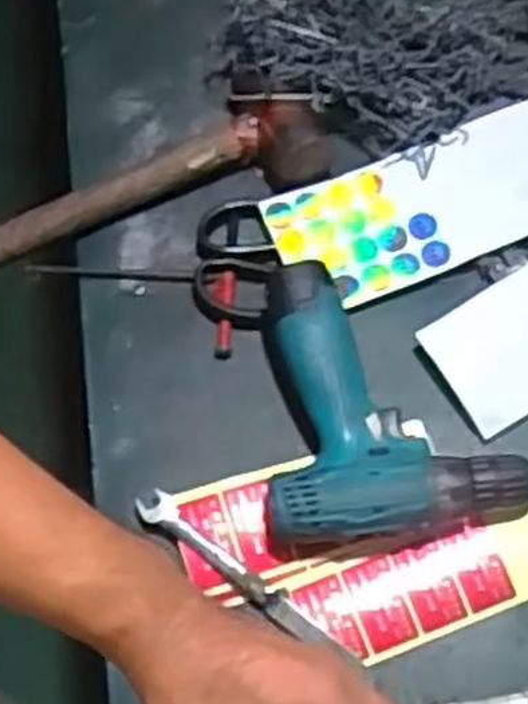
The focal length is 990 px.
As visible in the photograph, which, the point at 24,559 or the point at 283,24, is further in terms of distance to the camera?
the point at 283,24

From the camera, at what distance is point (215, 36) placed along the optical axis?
0.869 metres

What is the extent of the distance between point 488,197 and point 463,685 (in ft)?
1.216

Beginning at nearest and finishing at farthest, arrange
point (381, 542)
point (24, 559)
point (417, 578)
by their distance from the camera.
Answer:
point (24, 559), point (381, 542), point (417, 578)

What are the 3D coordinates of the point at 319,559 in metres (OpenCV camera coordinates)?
(0.039, 0.147, 0.684)

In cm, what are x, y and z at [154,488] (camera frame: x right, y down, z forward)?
(-7.7, 9.8, 70.5)

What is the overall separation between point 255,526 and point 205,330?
160mm

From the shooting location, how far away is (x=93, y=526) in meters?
0.435

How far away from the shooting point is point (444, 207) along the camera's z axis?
77.7cm

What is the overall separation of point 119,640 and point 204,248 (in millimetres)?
408

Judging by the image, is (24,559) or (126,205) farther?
(126,205)

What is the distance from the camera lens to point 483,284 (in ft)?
2.467

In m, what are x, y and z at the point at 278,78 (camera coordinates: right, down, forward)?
(0.013, -0.199, 0.774)

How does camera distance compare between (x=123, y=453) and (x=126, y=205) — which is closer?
(x=123, y=453)

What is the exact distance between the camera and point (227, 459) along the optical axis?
71.6 cm

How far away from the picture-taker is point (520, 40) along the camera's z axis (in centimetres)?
83.4

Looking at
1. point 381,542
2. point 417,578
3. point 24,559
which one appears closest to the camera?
point 24,559

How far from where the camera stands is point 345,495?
0.651 metres

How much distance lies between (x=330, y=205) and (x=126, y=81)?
214 millimetres

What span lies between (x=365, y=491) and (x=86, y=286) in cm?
28.2

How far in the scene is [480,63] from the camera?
2.644ft

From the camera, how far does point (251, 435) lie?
0.722 meters

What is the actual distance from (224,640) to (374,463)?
253 mm
